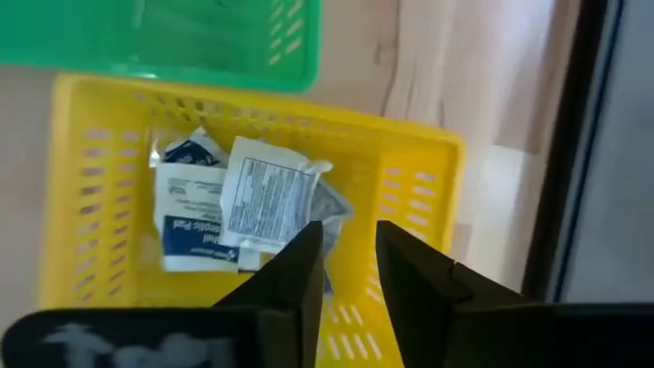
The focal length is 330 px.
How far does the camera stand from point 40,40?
0.487 ft

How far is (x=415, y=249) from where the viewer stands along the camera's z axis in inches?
3.42

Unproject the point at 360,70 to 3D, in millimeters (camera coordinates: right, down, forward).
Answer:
(20, -64, 187)

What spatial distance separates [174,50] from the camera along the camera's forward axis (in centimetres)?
16.4

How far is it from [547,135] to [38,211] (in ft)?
0.99

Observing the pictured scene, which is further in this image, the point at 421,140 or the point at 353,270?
the point at 353,270

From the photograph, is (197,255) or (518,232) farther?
(518,232)

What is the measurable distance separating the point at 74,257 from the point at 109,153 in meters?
0.04

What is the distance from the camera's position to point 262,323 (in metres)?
0.04

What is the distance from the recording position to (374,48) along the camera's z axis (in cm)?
18.7

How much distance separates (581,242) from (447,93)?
158mm

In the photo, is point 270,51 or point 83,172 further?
point 270,51

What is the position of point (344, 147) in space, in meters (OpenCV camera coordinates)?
(0.011, -0.020, 0.182)

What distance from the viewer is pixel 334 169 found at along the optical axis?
18.6 cm

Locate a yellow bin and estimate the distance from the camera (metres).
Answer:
(92, 122), 0.119 metres

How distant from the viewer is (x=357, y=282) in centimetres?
20.0

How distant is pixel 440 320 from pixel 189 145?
13.2 cm

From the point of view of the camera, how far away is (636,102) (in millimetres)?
243
